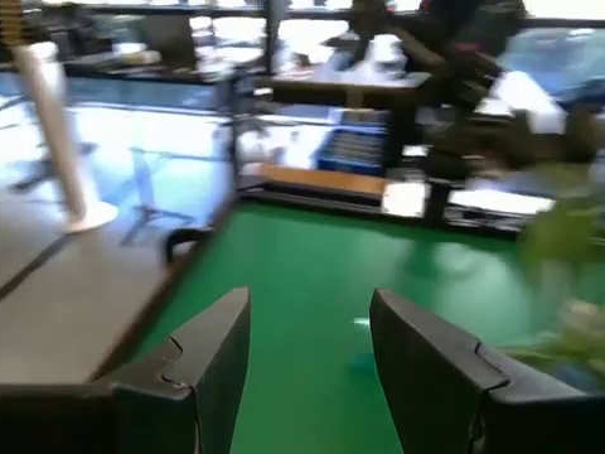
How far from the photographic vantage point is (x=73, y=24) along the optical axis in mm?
2300

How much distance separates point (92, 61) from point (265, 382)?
219.1 cm

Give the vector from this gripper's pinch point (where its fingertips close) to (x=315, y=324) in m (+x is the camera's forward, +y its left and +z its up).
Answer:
(0.432, -0.013, -0.109)

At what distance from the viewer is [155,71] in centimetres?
202.9

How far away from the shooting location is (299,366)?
0.484 metres

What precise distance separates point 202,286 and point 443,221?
0.430 meters

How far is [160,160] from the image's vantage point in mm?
2971

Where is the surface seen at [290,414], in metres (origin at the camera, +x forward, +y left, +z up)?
(0.432, 0.013, -0.200)

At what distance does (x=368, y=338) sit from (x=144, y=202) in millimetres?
2267

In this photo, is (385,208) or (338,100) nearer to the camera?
(385,208)

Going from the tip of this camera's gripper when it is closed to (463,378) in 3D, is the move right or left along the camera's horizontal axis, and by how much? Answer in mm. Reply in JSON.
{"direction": "right", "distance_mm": 21}

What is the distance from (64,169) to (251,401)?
83.58 inches

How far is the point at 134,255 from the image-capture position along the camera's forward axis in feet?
6.827

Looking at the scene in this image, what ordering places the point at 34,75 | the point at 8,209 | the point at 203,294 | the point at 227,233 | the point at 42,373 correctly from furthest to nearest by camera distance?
the point at 8,209 > the point at 34,75 > the point at 42,373 > the point at 227,233 > the point at 203,294

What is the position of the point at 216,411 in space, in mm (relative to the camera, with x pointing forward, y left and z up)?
(68, 15, -31)

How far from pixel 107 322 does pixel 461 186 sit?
5.124 feet

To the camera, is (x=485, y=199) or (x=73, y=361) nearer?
(x=485, y=199)

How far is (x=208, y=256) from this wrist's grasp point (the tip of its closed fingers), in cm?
56.3

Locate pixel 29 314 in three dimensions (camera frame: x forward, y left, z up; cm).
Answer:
(170.5, 119.9, -38.5)

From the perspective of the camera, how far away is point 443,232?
733 mm

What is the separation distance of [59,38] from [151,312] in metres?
2.153

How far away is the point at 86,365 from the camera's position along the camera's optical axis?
1.508 m

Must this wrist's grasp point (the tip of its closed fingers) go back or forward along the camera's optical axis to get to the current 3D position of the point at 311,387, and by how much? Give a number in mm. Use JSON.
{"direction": "forward", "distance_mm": 351}

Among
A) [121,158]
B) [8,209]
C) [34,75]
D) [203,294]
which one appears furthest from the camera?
[121,158]

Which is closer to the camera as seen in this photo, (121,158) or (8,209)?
(8,209)

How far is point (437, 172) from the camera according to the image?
26.52 inches

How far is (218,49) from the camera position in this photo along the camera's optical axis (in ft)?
7.947
